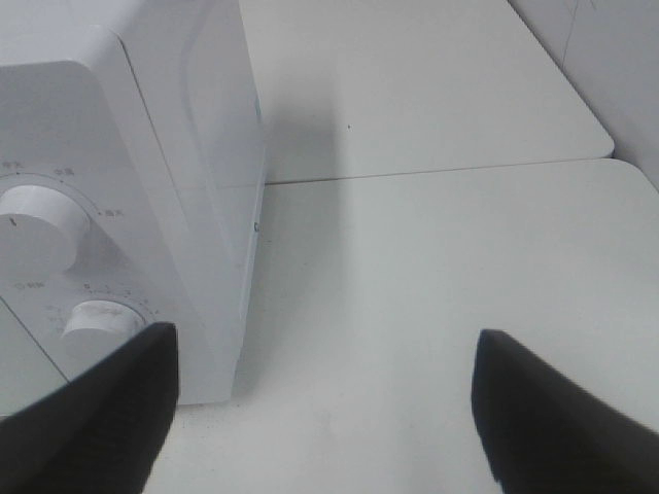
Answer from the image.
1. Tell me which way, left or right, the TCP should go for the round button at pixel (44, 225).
left
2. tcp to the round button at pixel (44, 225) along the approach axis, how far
91 millimeters
